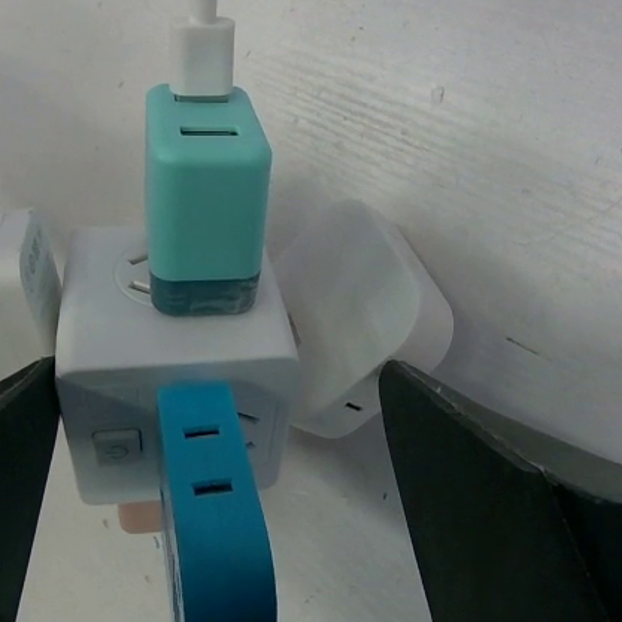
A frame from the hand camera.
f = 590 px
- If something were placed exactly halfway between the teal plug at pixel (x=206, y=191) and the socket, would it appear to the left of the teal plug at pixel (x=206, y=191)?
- Yes.
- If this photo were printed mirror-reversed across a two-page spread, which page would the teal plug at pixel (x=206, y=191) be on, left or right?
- Right.
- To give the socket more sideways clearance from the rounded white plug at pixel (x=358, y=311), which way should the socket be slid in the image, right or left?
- Left.
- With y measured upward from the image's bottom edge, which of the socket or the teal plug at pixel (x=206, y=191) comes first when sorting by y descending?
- The teal plug.
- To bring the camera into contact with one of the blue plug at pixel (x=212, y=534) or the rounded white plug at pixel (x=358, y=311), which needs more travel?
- The rounded white plug.
